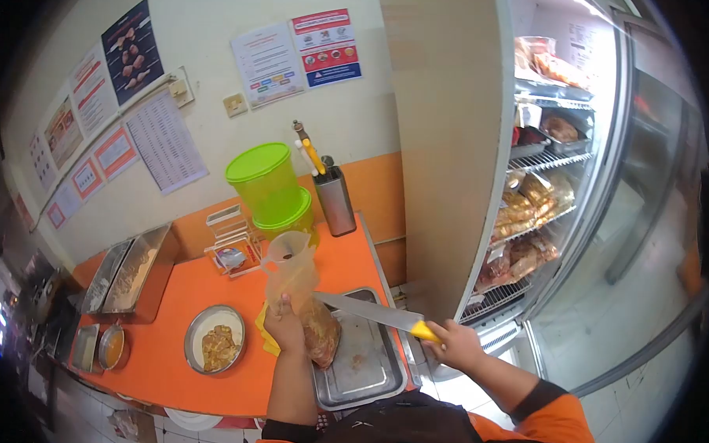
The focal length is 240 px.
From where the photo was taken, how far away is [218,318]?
1.996 ft

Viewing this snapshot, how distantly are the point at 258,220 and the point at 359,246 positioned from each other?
0.357m

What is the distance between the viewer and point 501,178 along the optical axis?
35.3cm

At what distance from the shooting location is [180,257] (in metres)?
1.010

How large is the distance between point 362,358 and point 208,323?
0.472 metres

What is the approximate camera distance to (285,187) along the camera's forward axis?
2.307 feet

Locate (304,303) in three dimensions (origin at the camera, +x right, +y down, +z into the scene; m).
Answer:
(-0.105, 0.174, 0.483)

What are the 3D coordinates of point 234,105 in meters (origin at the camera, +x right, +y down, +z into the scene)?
(-0.436, -0.428, 0.734)

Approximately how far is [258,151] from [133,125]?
0.691 meters

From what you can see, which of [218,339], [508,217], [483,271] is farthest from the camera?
[483,271]

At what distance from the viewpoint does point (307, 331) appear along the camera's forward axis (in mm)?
475

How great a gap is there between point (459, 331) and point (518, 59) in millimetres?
586

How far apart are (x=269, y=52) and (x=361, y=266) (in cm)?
81.7

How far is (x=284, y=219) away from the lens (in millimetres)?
746

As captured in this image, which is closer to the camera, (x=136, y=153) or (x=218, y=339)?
(x=218, y=339)

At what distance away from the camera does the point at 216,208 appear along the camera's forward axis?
999mm

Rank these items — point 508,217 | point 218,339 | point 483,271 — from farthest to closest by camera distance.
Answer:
point 483,271, point 218,339, point 508,217

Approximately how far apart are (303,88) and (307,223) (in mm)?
496

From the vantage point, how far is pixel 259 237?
86.7cm

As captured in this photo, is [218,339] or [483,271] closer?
[218,339]

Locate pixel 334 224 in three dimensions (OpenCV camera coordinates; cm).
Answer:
(-7.2, 1.1, 87.0)

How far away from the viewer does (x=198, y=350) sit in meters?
0.526
